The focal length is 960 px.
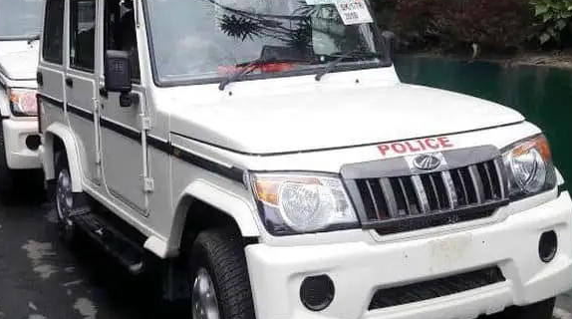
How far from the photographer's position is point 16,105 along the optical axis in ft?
27.3

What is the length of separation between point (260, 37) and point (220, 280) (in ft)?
5.68

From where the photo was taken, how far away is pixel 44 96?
744 centimetres

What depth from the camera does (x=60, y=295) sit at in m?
6.33

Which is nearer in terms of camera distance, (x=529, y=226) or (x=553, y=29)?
(x=529, y=226)

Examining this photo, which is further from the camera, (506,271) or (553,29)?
(553,29)

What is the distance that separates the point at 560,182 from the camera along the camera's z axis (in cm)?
481

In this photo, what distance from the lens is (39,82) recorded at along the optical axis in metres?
7.51

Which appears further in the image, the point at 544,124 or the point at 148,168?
the point at 544,124

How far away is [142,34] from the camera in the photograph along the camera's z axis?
541 cm

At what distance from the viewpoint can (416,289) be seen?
4326mm

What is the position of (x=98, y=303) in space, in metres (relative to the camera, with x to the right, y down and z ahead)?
(-1.22, 0.93, 6.18)

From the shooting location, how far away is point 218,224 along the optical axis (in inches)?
189

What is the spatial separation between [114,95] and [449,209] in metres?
2.42

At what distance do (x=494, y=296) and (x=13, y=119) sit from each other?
522 cm

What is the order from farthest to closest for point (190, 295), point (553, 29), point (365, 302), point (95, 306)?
point (553, 29)
point (95, 306)
point (190, 295)
point (365, 302)

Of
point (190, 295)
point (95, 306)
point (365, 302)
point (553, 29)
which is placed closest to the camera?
point (365, 302)

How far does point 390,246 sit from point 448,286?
0.40m

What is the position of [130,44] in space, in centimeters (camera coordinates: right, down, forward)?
(-92, -68, 564)

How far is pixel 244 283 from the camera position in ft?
14.2

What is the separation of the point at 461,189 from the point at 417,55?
14.4ft

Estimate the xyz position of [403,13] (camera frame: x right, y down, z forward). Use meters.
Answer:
(1.09, -1.36, 9.02)

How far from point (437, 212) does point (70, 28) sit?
3.46 m
